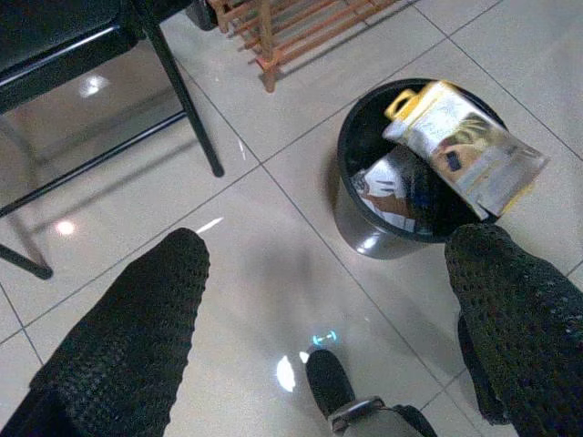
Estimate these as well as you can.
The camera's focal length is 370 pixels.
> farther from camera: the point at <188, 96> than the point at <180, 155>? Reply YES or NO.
NO
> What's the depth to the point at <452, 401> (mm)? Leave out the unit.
646
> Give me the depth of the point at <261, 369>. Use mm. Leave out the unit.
670
